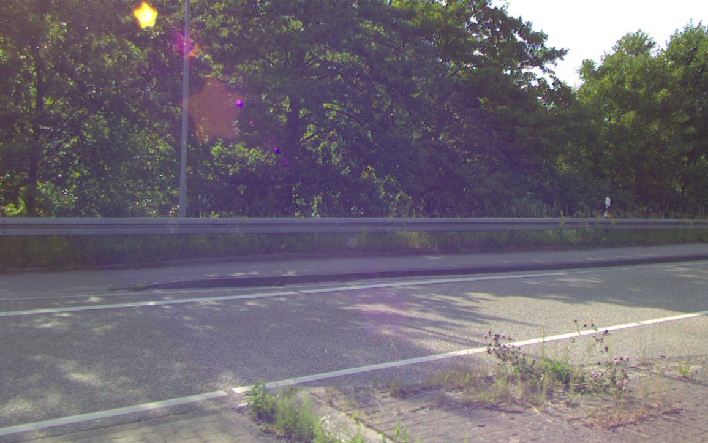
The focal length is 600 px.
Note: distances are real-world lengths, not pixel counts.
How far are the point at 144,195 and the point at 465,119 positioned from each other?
1298cm

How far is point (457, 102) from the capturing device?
2374cm

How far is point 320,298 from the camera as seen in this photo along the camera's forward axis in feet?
28.1

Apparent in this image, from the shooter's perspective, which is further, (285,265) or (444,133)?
(444,133)

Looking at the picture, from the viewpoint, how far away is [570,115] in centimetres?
2316

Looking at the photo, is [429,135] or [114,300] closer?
[114,300]

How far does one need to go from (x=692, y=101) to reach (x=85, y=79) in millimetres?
31571

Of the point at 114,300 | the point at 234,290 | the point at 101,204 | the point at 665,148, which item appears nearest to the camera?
the point at 114,300

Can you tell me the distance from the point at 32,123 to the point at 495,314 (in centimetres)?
1040

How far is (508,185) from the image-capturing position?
22229 millimetres

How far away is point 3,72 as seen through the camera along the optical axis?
37.9 feet

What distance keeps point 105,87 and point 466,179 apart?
1343 cm

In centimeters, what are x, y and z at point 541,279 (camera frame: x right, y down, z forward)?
(342, 100, 1132)

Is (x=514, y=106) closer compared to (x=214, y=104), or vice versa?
(x=214, y=104)

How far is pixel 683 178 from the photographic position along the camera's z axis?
32070 millimetres

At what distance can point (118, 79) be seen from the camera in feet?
43.2

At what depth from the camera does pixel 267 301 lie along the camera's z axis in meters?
8.22

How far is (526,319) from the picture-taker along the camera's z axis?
748 cm

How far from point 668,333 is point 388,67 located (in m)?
12.5

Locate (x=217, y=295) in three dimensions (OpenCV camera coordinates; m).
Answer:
(-1.97, 1.01, 8.57)

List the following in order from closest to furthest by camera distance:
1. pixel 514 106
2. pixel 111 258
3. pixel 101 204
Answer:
pixel 111 258, pixel 101 204, pixel 514 106

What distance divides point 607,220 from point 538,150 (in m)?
4.97

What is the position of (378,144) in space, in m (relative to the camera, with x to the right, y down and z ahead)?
(0.74, -2.30, 18.63)
